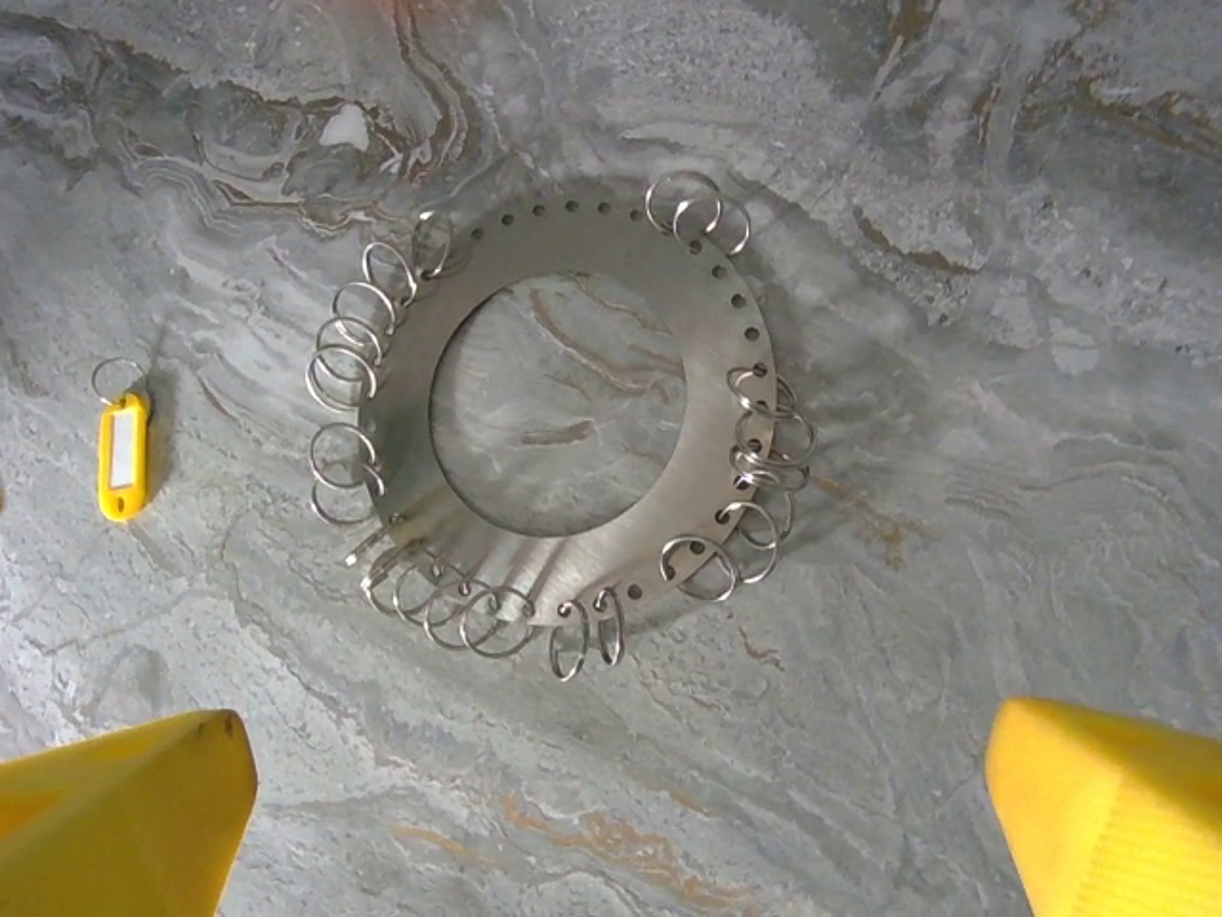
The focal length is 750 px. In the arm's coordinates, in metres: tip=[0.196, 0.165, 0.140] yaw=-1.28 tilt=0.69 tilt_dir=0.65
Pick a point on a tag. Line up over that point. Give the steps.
Tag: at (121, 455)
Where the gripper would land: (743, 668)
Error right in the picture ≈ -0.227 m
Error up in the picture ≈ 0.076 m
Picture right, in the arm's axes = (cos(yaw), sin(yaw)) = (cos(-1.28), sin(-1.28)) = (0.287, -0.958)
Picture up, in the arm's axes = (-sin(yaw), cos(yaw)) = (0.958, 0.287)
Move = error right * picture right + error up * picture up = -0.227 * (0.287, -0.958) + 0.076 * (0.958, 0.287) = (0.008, 0.239) m
Goal = tip + move = (0.196, 0.165) + (0.008, 0.239) = (0.204, 0.404) m
Length of the move = sqrt(0.008^2 + 0.239^2) = 0.239 m
Lined up already (within 0.02 m)? 0.239 >= 0.02, so no
